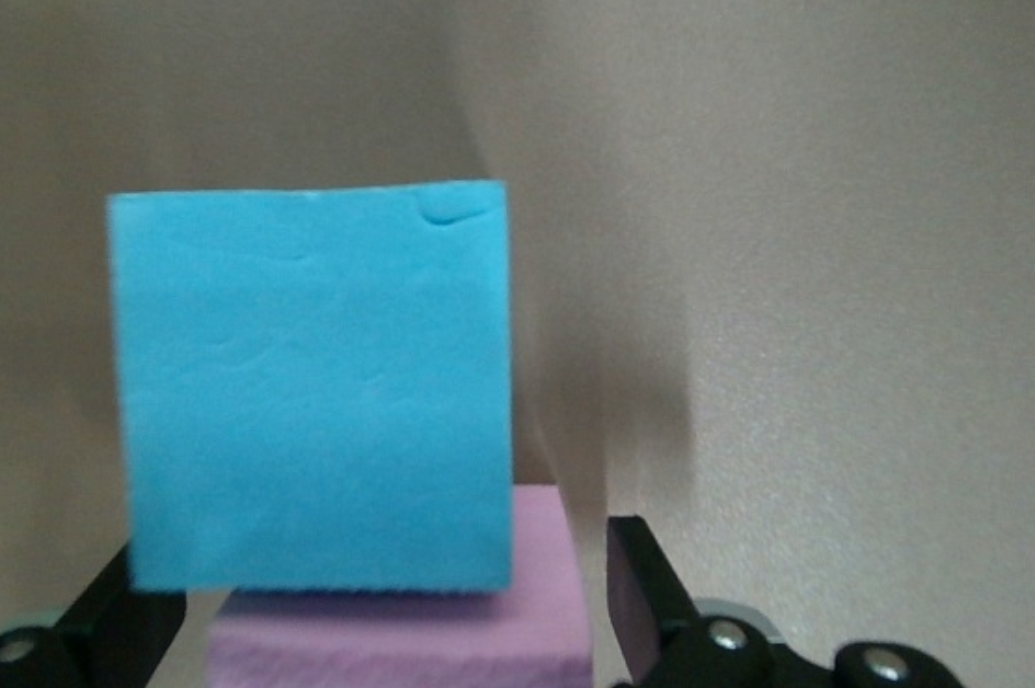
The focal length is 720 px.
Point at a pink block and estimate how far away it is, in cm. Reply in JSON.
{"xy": [393, 635], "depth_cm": 11.1}
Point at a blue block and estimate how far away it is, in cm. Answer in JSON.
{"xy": [309, 385], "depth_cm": 10.5}
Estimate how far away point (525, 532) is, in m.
0.140
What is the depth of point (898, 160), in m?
0.149
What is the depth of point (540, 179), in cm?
15.8
